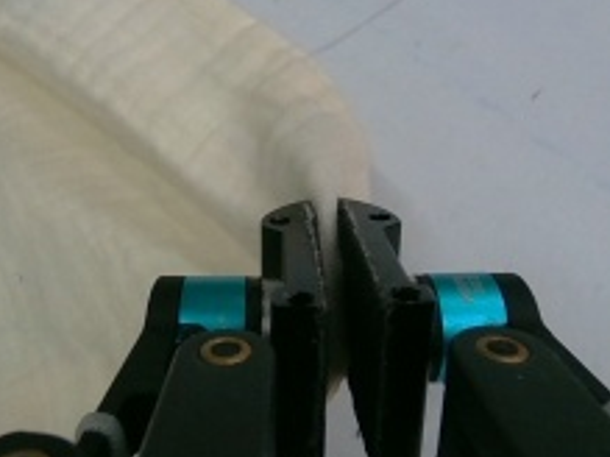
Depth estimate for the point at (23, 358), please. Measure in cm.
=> 12.2
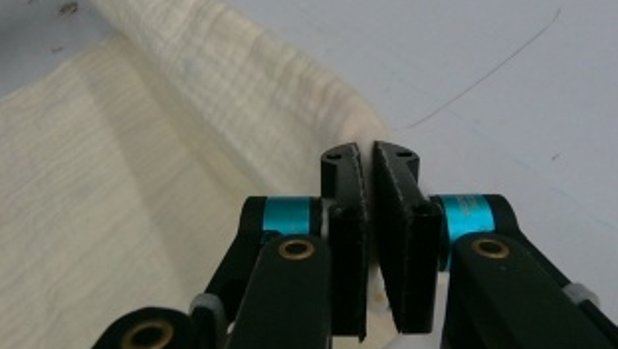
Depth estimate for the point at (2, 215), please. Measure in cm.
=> 24.2
